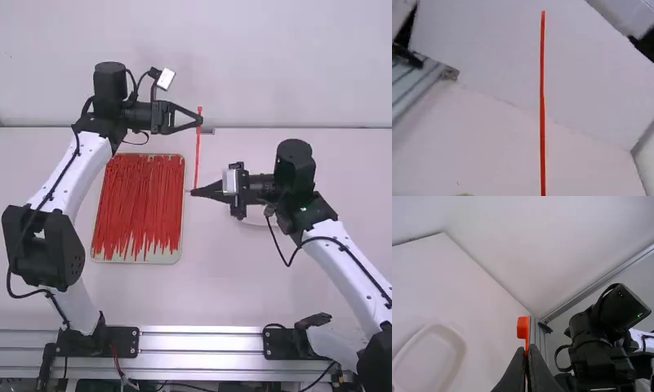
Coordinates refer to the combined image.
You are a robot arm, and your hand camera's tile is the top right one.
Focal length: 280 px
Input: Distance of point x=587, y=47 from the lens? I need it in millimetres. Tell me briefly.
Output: Estimated at 779 millimetres.
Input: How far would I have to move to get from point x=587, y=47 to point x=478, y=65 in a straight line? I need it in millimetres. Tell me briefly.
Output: Estimated: 318 millimetres.
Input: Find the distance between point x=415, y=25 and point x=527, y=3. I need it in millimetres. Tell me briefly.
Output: approx 316 millimetres
